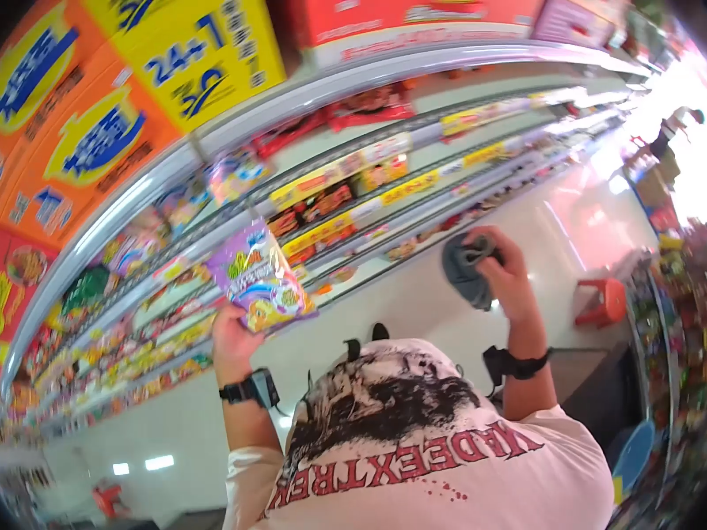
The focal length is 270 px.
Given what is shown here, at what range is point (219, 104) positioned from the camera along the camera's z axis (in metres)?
0.254

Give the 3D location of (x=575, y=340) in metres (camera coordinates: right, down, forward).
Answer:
(2.220, 0.725, 1.959)

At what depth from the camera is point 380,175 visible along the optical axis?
659 mm

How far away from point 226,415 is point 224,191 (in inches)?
15.33

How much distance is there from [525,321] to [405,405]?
200mm

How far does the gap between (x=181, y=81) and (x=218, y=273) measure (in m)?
0.281

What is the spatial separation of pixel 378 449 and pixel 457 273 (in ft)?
0.883

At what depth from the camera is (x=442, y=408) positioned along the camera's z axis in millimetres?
281

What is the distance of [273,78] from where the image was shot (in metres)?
0.264

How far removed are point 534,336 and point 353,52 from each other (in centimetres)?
45.5

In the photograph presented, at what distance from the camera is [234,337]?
1.349ft

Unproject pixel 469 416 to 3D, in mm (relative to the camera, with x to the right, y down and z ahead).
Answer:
(132, 169, 251)

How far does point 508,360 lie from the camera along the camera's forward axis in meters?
0.365

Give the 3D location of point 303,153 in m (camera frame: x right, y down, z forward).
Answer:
(-0.091, -0.204, 0.461)

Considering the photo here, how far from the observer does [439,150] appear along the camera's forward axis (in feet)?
2.385

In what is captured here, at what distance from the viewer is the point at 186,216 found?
44.1cm

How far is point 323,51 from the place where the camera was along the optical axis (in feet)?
0.825
